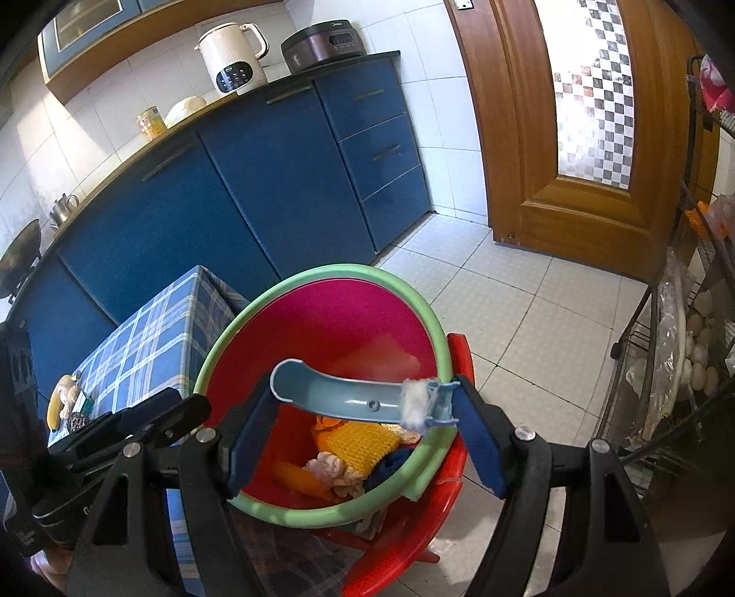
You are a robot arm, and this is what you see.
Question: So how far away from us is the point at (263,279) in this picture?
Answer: It's about 0.818 m away.

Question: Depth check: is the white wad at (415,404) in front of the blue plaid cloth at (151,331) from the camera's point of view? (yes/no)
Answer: yes

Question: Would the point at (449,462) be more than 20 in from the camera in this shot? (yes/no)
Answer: no

